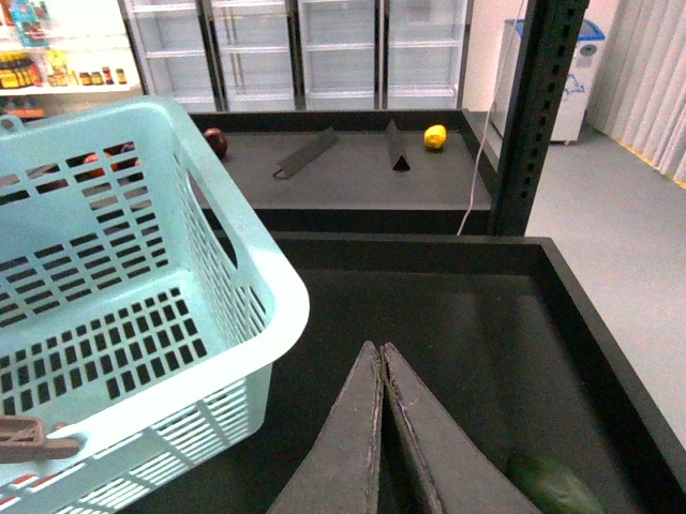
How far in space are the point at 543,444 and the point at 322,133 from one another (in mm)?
1132

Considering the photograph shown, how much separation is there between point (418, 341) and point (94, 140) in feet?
1.620

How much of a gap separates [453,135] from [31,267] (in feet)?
4.245

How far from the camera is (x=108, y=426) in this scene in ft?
0.594

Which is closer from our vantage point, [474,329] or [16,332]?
[16,332]

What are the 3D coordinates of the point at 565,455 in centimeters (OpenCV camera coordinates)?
(25.7, 22.4, 48.9)

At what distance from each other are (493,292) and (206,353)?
20.45 inches

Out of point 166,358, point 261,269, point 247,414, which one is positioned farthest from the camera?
point 166,358

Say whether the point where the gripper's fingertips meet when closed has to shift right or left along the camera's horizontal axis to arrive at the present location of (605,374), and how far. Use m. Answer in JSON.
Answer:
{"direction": "right", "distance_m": 0.314}

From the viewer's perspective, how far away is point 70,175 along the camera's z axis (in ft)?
1.153

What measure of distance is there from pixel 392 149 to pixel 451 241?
1.976ft

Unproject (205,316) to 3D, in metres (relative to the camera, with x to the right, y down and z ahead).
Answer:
(-0.137, 0.054, 0.424)

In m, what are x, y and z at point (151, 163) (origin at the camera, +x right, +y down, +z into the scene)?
(-0.171, -0.088, 0.378)

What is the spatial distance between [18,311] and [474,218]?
0.731 metres

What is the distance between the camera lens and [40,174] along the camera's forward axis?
344mm

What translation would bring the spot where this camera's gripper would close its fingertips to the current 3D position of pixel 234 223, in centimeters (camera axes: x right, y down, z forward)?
(-7.5, -4.7, 16.4)

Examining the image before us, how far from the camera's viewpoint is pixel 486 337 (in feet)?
2.146

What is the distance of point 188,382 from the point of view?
0.193 meters

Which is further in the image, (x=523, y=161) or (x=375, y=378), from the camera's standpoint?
(x=523, y=161)

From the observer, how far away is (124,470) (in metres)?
0.249

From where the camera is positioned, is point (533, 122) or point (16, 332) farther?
point (533, 122)

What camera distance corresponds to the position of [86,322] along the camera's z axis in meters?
0.421

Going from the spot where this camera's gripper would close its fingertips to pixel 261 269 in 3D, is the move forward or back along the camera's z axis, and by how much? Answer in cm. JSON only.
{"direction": "forward", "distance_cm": 13.8}

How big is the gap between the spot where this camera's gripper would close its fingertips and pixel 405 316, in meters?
0.609

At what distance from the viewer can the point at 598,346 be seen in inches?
21.21

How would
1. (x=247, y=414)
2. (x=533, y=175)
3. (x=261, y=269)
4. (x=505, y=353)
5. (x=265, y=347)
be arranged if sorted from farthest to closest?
(x=533, y=175), (x=505, y=353), (x=247, y=414), (x=261, y=269), (x=265, y=347)

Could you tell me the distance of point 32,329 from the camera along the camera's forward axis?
0.412 meters
